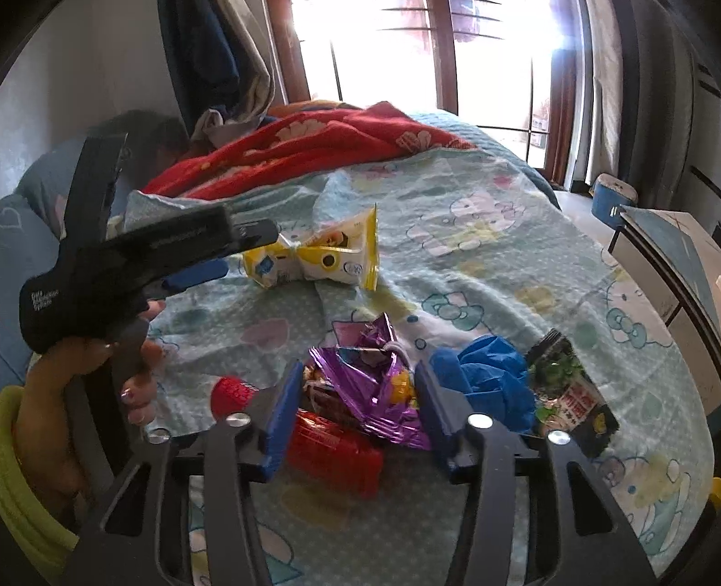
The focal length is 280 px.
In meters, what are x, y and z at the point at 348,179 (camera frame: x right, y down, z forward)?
(-0.015, -0.148, 0.343)

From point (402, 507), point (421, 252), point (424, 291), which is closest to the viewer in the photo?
point (402, 507)

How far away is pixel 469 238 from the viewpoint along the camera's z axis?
23.8 cm

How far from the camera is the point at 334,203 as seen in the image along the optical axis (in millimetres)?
286

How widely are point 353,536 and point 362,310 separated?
136 mm

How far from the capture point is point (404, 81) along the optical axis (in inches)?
47.66

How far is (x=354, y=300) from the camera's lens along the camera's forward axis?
19.1 cm

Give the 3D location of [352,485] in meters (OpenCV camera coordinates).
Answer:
(-0.003, 0.081, 0.098)

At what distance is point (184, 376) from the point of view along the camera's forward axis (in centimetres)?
16.8

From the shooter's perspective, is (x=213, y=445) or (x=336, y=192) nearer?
(x=213, y=445)

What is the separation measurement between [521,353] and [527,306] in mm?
49

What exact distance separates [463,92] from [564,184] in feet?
3.137

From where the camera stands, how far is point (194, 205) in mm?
334

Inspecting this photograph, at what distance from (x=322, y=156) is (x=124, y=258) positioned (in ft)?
1.126

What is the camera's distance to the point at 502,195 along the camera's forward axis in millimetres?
283

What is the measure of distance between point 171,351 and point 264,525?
15.1cm

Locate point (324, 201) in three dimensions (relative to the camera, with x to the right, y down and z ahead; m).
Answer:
(-0.037, -0.095, 0.277)

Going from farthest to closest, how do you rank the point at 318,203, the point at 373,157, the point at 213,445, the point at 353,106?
the point at 353,106 → the point at 373,157 → the point at 318,203 → the point at 213,445

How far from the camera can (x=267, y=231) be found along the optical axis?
172mm

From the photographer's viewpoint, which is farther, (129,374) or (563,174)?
(563,174)

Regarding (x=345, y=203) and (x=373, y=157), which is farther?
(x=373, y=157)

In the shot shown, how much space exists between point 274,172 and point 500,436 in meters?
0.399

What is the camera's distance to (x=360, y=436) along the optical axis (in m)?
0.109
